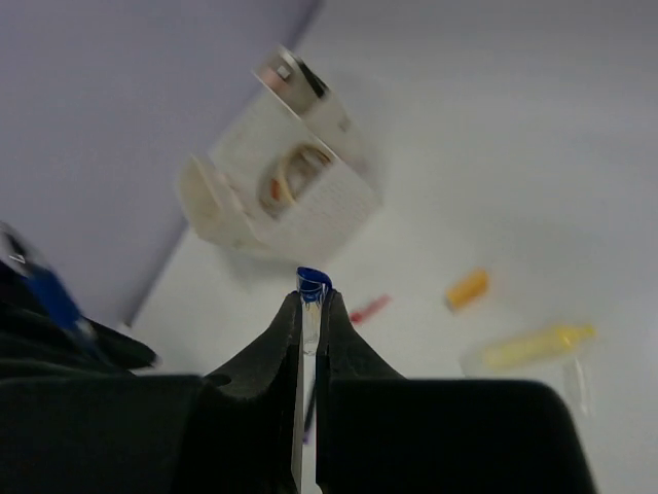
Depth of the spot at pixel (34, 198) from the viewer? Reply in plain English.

About 55.0 centimeters from the camera.

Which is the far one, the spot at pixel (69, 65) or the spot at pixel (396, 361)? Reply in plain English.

The farther one is the spot at pixel (69, 65).

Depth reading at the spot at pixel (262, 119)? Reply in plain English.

54.5 centimeters or so.

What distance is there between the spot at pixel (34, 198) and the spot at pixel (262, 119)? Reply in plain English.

Around 33.1 centimeters.

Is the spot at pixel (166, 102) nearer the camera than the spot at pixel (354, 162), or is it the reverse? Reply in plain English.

That would be the spot at pixel (354, 162).

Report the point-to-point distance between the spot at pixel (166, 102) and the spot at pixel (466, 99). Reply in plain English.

About 44.4 centimeters apart.

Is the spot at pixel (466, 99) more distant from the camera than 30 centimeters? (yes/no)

Yes

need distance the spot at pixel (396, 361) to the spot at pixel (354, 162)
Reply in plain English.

Best guess: 22.8 centimeters.

